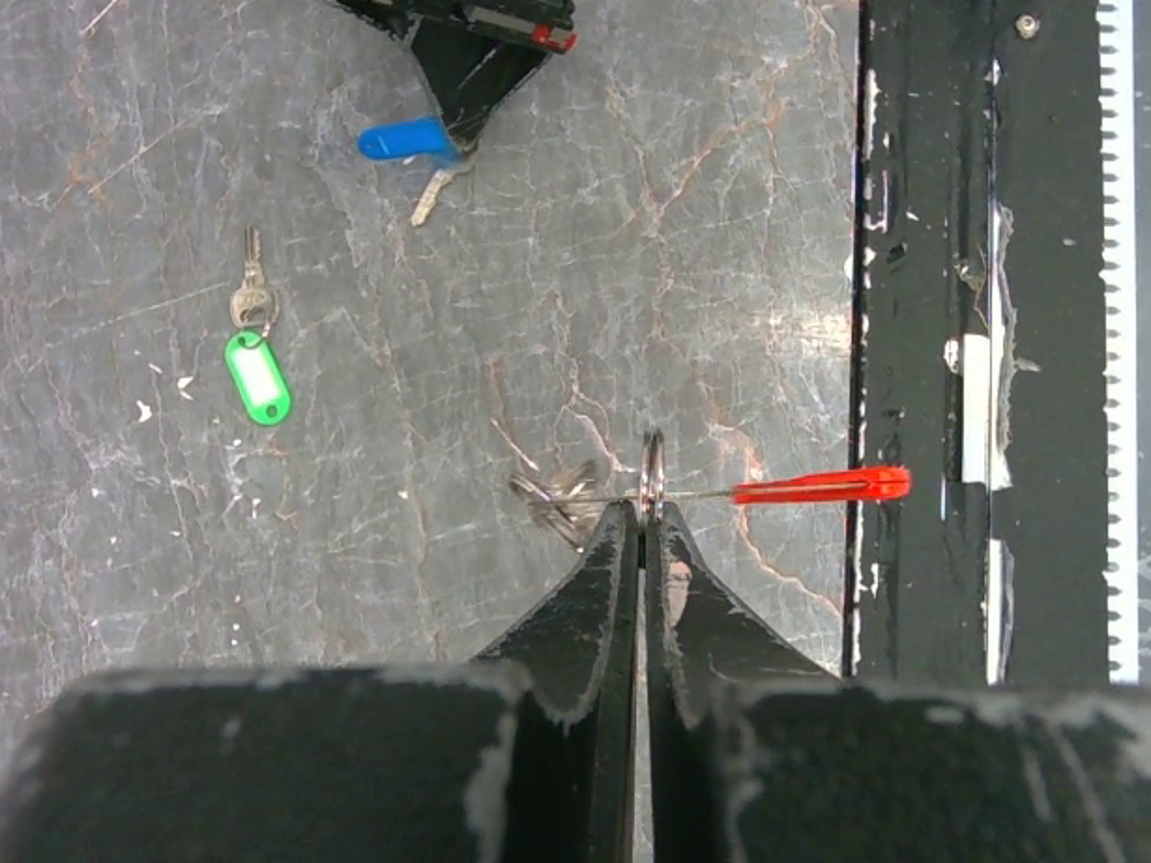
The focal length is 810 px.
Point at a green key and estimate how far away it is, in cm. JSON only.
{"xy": [251, 362], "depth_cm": 39.9}
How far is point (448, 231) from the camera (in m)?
0.404
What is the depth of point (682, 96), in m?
0.404
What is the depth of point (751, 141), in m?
0.400
